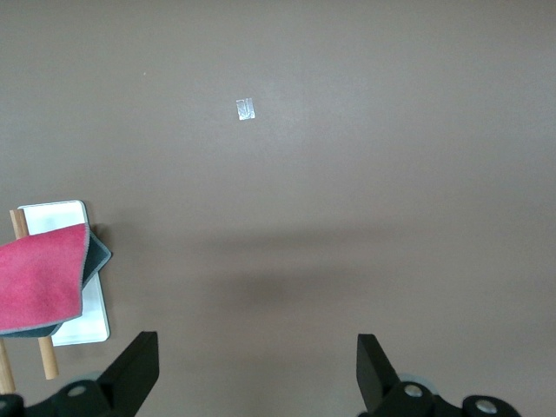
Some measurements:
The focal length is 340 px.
- Has the surface at (475, 253) got more than 26cm of space between it and the camera? Answer yes or no.
- Yes.
- distance from camera to the surface at (74, 245)?
- 47.6cm.
- Tell me the distance between the camera and the surface at (476, 135).
- 51.2cm.
- Estimate the distance between the camera and the surface at (228, 250).
- 54.3cm.
- Give me the depth of the surface at (66, 79).
- 50.6cm.
- Estimate the camera's range to the surface at (131, 287).
- 55.4cm.
- depth of the surface at (467, 43)
- 49.3cm.
